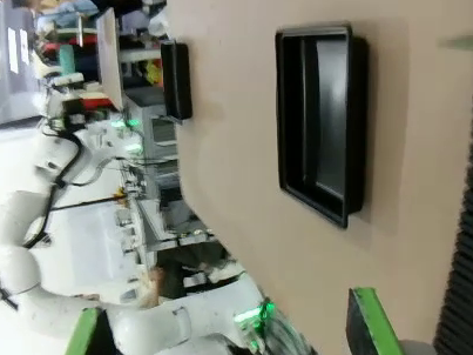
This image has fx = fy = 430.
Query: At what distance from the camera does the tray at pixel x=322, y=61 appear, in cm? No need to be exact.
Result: 44 centimeters
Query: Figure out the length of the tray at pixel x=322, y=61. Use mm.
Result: 195 millimeters
